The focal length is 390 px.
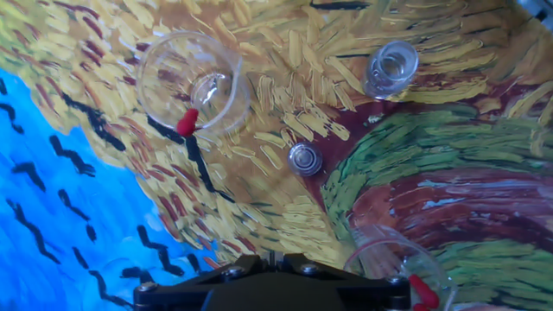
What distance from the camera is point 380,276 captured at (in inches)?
16.31

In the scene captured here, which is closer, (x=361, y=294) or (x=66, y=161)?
(x=361, y=294)

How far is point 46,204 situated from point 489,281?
0.490 m

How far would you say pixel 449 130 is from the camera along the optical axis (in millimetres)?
415

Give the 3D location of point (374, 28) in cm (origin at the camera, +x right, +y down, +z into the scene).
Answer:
(10.3, -13.3, 42.2)

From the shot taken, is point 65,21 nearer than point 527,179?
No

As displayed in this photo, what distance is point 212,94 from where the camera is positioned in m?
0.434

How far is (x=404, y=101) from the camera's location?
0.419m

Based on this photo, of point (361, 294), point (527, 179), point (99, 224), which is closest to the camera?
point (361, 294)

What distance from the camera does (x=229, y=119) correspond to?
432 mm

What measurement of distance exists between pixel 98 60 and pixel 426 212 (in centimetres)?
39.9

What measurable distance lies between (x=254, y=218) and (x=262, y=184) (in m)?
0.039

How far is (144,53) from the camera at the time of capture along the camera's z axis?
0.440 meters

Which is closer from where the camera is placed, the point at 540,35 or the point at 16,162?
the point at 540,35

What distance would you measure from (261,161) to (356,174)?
0.104 m

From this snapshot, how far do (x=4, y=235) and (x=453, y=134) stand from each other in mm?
512

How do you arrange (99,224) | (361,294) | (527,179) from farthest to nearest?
(99,224) → (527,179) → (361,294)

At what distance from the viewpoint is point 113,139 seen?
0.441 m

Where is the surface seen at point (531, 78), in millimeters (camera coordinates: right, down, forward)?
(264, -77, 410)

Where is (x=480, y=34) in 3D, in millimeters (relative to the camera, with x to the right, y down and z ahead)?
(213, -124, 415)

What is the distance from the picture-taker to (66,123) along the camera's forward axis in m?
0.446

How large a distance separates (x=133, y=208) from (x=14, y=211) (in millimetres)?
141

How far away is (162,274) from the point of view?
0.432 meters
